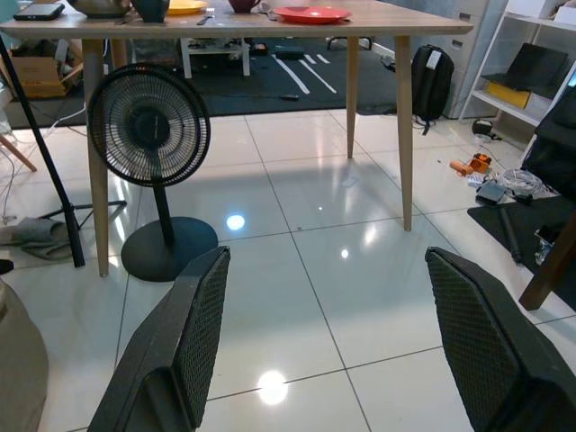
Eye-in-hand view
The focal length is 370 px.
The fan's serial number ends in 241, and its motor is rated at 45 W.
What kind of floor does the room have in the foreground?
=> The floor is covered in shiny, light-coloured tiles.
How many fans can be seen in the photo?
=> There is one fan.
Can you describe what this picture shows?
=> A robot's or hand-held gripper's two dark jaws point into a room with a wooden table holding dishes, a black fan, a backpack and assorted items on the floor.
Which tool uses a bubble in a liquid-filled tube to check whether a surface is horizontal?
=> A spirit level
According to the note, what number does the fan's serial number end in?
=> 241
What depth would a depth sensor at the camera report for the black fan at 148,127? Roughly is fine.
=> 927 millimeters
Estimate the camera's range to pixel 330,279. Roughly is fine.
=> 1113 millimeters
